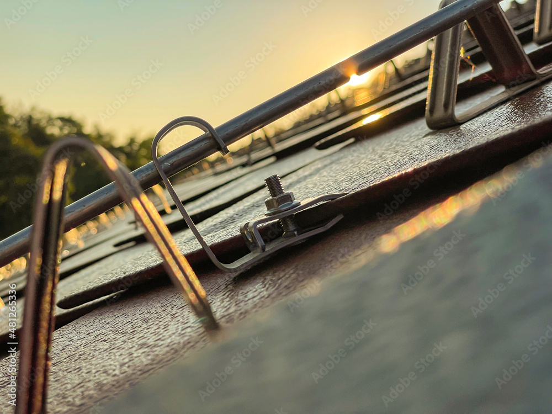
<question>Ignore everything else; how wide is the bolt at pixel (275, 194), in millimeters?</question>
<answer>13 millimeters</answer>
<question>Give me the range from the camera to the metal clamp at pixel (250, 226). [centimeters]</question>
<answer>30.1 centimeters</answer>
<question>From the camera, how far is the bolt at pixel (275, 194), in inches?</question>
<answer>12.6 inches</answer>
